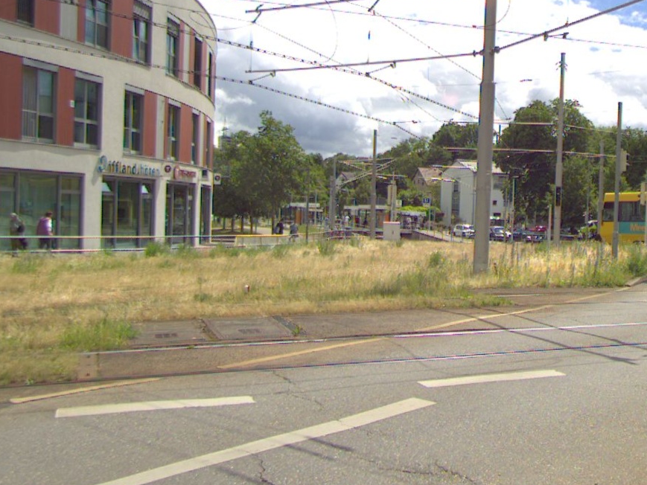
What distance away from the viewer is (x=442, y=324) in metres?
9.68

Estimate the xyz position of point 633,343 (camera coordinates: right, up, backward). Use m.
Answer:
(3.66, -1.15, -8.31)

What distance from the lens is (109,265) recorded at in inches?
709

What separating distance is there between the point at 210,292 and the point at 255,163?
34.3 m

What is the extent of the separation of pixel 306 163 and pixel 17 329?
38345mm

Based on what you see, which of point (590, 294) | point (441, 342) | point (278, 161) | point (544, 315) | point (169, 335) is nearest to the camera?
point (441, 342)

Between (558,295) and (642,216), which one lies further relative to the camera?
(642,216)

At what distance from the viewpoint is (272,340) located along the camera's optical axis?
344 inches

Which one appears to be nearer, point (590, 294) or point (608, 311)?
point (608, 311)

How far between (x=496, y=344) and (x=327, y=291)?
532cm

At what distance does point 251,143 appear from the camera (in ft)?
156

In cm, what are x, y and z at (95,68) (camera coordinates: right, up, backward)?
(-925, 690, -3130)

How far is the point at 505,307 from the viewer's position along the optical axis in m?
11.3

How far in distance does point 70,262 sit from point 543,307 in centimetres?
1239

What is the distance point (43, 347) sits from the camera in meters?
8.38

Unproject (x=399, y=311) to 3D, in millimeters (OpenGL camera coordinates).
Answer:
(1122, -963, -10633)

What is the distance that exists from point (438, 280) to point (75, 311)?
6.93m

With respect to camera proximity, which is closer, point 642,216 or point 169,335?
point 169,335

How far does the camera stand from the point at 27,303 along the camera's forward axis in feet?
38.0

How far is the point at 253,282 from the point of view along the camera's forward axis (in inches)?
546

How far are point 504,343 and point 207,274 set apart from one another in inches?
346

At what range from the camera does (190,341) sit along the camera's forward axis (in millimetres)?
8707

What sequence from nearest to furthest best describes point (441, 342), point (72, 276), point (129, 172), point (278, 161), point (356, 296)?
point (441, 342) → point (356, 296) → point (72, 276) → point (129, 172) → point (278, 161)
